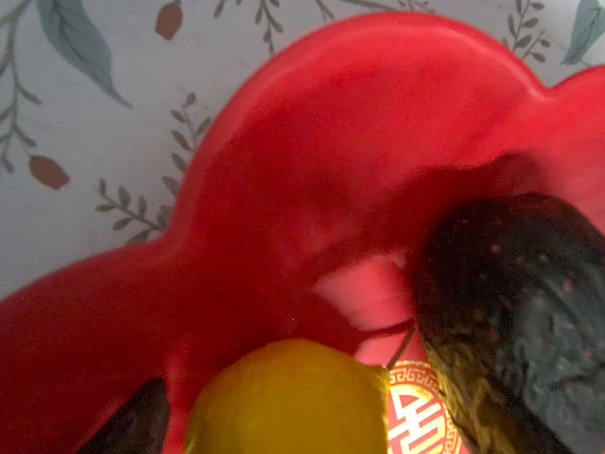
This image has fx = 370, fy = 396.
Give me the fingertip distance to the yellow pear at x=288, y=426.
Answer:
roughly 0.016 m
